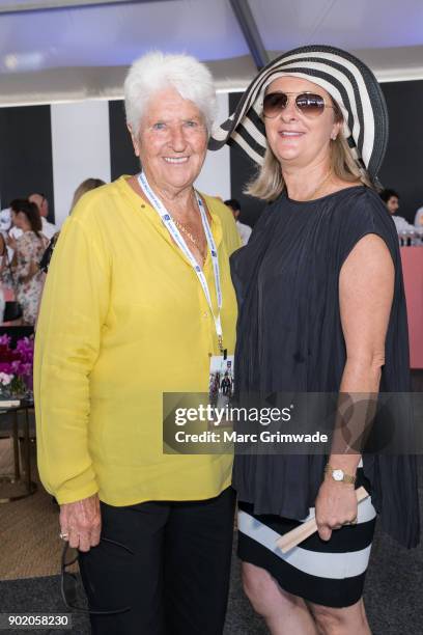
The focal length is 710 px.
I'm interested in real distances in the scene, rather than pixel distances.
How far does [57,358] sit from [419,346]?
5.53m

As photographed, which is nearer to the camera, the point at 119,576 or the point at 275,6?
the point at 119,576

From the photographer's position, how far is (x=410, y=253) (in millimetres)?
6652

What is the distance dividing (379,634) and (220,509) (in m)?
1.02

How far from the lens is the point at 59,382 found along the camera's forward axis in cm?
152

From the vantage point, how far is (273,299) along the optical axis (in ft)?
4.95

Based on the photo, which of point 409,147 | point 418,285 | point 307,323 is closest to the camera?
point 307,323

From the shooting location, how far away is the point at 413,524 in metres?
1.52

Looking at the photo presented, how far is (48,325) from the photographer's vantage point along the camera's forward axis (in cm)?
153

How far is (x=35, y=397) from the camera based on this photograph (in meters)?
1.58

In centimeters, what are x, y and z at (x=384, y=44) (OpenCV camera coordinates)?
(224, -355, 919)

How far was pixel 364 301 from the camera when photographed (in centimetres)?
137

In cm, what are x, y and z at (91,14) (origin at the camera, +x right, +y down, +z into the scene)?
(-145, -367, 855)

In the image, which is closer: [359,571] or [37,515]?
[359,571]

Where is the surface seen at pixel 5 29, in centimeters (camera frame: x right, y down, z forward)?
(-260, -363, 891)

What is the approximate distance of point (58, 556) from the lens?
10.1ft

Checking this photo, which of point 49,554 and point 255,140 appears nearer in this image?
point 255,140

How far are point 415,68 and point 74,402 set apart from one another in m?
9.38

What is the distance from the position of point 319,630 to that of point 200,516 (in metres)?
0.38

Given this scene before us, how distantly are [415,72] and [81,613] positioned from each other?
29.6ft

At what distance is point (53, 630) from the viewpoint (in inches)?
95.3

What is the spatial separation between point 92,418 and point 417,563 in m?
1.84

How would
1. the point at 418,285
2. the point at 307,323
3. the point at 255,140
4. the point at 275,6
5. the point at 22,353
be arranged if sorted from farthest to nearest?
1. the point at 275,6
2. the point at 418,285
3. the point at 22,353
4. the point at 255,140
5. the point at 307,323
